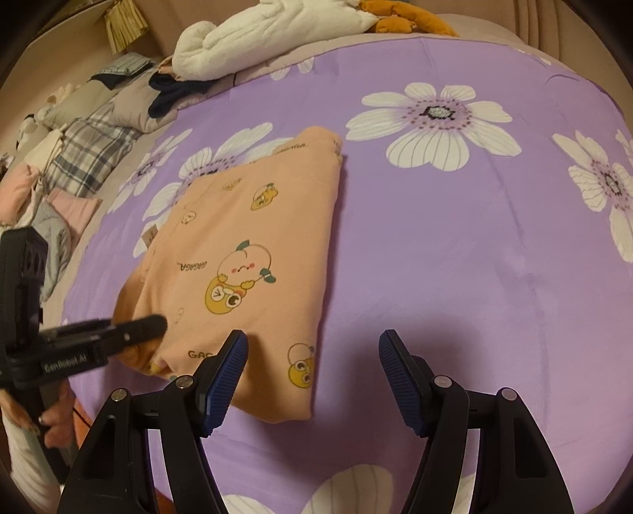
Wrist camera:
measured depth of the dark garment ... 492 mm.
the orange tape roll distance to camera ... Not found.
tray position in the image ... Tray not found.
